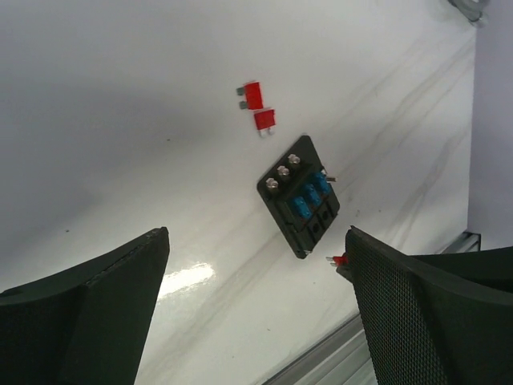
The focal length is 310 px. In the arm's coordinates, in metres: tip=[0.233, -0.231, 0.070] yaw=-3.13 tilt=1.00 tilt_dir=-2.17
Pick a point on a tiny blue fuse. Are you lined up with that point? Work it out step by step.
Tiny blue fuse: at (321, 184)
Spot straight below the gripper: (177, 213)
Error right in the picture ≈ 0.110 m
Error up in the picture ≈ 0.015 m
Picture right, in the arm's axes = (cos(yaw), sin(yaw)) = (cos(-3.13), sin(-3.13)) = (-1.000, -0.012)
Picture up, in the arm's axes = (-sin(yaw), cos(yaw)) = (0.012, -1.000)
Move = error right × picture right + error up × picture up = 0.110 × (-1.000, -0.012) + 0.015 × (0.012, -1.000) = (-0.110, -0.016) m
New position = tip + move = (0.233, -0.231) + (-0.110, -0.016) = (0.123, -0.247) m
Length of the move = √((-0.110)² + (-0.016)²) = 0.111 m
Lined up (within 0.02 m)? 0.111 ≥ 0.02, so no
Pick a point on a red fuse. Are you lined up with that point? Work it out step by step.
Red fuse: at (252, 91)
Spot straight below the gripper: (177, 213)
Error right in the picture ≈ 0.059 m
Error up in the picture ≈ 0.082 m
Picture right, in the arm's axes = (cos(yaw), sin(yaw)) = (cos(-3.13), sin(-3.13)) = (-1.000, -0.012)
Picture up, in the arm's axes = (-sin(yaw), cos(yaw)) = (0.012, -1.000)
Move = error right × picture right + error up × picture up = 0.059 × (-1.000, -0.012) + 0.082 × (0.012, -1.000) = (-0.058, -0.083) m
New position = tip + move = (0.233, -0.231) + (-0.058, -0.083) = (0.175, -0.314) m
Length of the move = √((-0.058)² + (-0.083)²) = 0.101 m
Lined up (within 0.02 m)? 0.101 ≥ 0.02, so no
